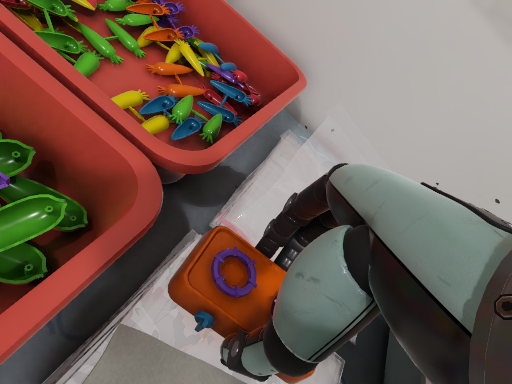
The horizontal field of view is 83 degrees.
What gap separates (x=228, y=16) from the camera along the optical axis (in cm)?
32.1

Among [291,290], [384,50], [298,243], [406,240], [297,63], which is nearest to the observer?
[406,240]

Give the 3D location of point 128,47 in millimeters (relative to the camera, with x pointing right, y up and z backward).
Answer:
(-117, 133, -266)

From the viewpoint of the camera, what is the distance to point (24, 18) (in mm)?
223

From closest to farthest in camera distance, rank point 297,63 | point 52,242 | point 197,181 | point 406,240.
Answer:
1. point 406,240
2. point 52,242
3. point 197,181
4. point 297,63

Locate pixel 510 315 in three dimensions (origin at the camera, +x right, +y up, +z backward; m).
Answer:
(0.038, -0.018, -0.043)

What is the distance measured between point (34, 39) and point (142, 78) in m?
0.111

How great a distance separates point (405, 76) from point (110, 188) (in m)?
0.303

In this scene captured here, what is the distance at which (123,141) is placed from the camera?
14.3 centimetres

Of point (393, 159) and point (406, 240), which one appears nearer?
point (406, 240)

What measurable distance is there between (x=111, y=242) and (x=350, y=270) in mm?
89

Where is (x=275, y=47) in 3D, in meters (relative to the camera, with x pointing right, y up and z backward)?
(0.022, 0.161, -0.321)

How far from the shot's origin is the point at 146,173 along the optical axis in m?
0.139

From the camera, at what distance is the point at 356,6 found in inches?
11.48

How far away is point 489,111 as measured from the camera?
28.7cm

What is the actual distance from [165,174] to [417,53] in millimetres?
274

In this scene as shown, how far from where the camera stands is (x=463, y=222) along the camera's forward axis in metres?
0.067

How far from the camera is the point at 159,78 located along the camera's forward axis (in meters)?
0.270

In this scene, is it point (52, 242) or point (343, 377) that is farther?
point (343, 377)

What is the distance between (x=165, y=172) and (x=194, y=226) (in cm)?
4.4

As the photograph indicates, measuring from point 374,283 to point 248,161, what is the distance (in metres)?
0.209

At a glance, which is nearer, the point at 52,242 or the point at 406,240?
the point at 406,240

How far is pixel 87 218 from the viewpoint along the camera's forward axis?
0.161 m
